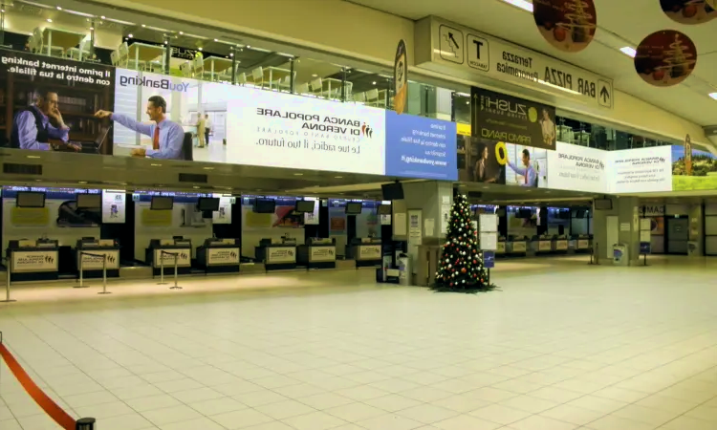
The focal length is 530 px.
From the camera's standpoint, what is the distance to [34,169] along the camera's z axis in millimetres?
11938

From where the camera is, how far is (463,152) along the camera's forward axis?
13.7 m

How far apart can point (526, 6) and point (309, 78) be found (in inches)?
230

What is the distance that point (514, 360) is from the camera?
5.62 metres

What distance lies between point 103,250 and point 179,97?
294 inches

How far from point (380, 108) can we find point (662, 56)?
294 inches

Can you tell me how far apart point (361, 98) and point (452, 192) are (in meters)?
3.69

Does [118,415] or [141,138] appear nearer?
[118,415]

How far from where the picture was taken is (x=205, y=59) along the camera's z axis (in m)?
9.88

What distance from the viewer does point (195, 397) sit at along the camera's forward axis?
4352 mm

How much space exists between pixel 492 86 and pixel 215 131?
4927 millimetres

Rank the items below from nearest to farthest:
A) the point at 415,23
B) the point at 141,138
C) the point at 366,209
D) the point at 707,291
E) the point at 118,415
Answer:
1. the point at 118,415
2. the point at 415,23
3. the point at 141,138
4. the point at 707,291
5. the point at 366,209

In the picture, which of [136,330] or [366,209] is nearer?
[136,330]

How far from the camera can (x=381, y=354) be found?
6008 millimetres

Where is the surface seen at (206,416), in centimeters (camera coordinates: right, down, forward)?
(-111, 147, 389)

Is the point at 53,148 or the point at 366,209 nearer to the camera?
the point at 53,148

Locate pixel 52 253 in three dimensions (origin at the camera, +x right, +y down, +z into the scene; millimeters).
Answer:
(-8279, 1046, 14375)

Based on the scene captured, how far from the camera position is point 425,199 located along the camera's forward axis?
13.4 m

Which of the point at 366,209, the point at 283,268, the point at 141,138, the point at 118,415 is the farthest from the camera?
the point at 366,209

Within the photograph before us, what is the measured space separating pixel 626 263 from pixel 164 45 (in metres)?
17.8

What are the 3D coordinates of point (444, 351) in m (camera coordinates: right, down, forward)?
(0.98, 1.56, 6.11)

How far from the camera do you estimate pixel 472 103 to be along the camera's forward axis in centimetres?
743

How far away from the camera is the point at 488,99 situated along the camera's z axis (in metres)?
7.57
